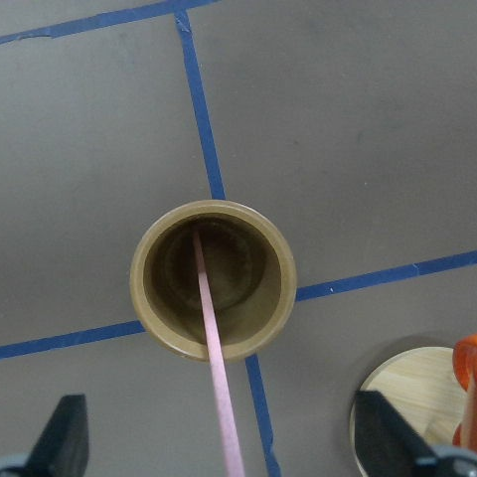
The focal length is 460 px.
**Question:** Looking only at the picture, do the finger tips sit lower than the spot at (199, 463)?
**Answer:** no

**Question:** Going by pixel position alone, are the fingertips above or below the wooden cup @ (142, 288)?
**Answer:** below

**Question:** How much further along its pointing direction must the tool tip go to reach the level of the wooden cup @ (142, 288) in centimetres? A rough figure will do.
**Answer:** 7 centimeters

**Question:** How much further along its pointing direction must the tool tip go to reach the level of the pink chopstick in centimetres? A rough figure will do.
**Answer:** 5 centimeters

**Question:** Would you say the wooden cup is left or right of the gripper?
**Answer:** left

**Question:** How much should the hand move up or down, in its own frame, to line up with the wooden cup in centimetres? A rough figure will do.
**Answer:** up 3 centimeters

